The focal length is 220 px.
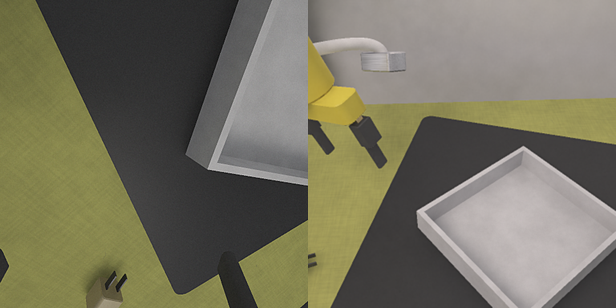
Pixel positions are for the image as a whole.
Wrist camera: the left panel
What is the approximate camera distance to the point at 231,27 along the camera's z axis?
0.17 meters

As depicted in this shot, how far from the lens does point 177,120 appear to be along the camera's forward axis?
0.19 meters

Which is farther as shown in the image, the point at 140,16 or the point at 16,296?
the point at 16,296

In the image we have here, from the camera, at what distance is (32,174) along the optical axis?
15.8cm

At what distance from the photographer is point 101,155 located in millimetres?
173

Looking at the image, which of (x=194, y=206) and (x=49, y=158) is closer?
(x=49, y=158)

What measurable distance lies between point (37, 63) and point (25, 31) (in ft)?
0.06

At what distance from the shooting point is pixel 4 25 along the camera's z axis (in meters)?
0.12

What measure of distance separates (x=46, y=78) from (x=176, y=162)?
0.12 metres

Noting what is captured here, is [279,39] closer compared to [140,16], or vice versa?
[140,16]

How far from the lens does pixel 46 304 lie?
0.668 ft

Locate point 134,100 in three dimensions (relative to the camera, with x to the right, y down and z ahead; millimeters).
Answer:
(-15, -41, 168)

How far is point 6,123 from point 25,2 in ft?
0.24

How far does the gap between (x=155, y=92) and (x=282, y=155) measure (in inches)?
6.36

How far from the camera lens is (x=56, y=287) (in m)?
0.20

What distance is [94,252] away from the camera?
0.667 ft

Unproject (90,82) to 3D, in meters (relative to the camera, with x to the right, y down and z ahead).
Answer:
(-0.045, -0.050, 0.151)
